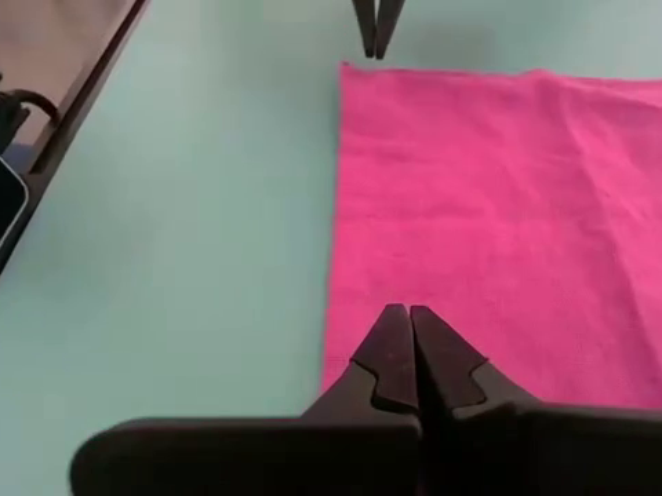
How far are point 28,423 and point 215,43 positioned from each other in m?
0.222

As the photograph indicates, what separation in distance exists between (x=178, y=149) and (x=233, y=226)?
5.7 centimetres

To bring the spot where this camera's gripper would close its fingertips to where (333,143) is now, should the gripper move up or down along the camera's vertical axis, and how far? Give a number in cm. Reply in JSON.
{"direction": "up", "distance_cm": 7.0}

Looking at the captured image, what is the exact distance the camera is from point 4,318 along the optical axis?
0.543 ft

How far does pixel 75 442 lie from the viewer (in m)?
0.141

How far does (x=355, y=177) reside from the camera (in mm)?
205

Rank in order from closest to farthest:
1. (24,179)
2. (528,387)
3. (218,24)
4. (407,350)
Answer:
(407,350) < (528,387) < (24,179) < (218,24)

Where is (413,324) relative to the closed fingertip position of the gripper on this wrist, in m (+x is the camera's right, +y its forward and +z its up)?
(0.001, -0.018, 0.004)

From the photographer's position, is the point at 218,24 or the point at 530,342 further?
the point at 218,24

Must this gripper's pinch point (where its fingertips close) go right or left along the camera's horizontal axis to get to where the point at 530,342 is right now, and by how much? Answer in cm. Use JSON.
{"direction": "right", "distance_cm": 5.5}

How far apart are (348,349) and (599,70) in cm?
23.0

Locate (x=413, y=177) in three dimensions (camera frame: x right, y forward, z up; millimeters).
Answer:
(38, 206, 33)

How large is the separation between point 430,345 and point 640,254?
0.150 m

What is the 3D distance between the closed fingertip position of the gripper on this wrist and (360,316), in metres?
0.056

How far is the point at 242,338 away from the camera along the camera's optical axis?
6.33 inches

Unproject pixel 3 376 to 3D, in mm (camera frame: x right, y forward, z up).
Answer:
(-109, 153, -43)

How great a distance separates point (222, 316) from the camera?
0.543 feet

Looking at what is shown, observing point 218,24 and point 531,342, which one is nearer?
point 531,342

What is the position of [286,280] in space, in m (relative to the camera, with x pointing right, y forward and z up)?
(-0.017, 0.174, -0.013)

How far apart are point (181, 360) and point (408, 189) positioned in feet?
0.386

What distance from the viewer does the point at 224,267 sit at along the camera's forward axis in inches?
7.01

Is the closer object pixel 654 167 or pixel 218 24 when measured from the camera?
pixel 654 167

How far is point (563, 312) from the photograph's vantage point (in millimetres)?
163

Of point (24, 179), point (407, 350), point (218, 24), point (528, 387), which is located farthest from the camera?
point (218, 24)

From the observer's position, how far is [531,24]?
287 mm

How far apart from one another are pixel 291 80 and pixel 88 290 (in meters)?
0.151

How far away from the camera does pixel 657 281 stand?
0.170 metres
